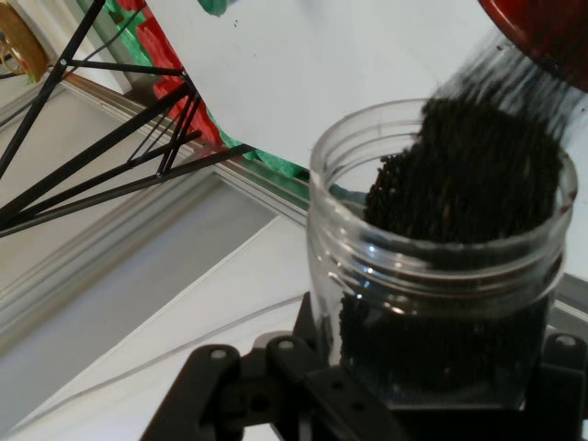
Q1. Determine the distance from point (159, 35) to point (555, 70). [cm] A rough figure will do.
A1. 91 centimetres

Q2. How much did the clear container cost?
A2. I can't tell what it cost from the photo.

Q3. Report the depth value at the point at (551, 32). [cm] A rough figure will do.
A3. 23 centimetres

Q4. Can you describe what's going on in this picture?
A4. Dark, loose material is being poured from a red container at the top right into a clear jar held near black gripper parts. Behind it are white and grey surfaces, a black metal frame, and some red and green material along an edge.

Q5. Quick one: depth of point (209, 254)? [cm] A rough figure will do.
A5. 101 centimetres

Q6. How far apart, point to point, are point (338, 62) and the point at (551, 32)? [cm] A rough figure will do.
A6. 26 centimetres

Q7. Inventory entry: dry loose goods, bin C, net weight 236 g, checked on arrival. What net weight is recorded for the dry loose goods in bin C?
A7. The recorded net weight is 236 g.

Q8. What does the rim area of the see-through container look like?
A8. Smooth with raised screw-thread ridges

